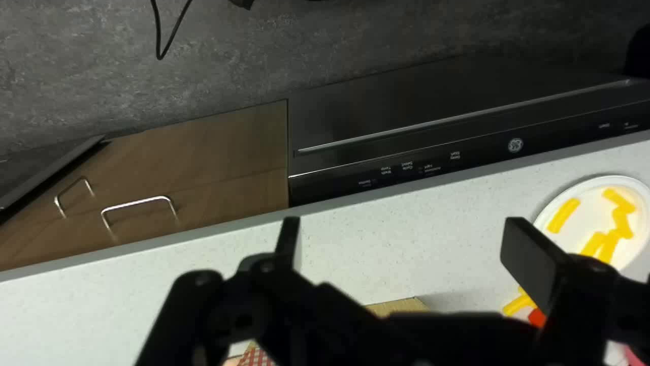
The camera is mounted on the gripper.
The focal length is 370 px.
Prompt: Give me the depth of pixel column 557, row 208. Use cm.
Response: 48.4 cm

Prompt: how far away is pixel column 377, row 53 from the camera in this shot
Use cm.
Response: 124.4 cm

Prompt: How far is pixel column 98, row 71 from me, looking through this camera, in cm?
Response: 119.9 cm

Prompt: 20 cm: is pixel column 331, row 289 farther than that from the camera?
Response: No

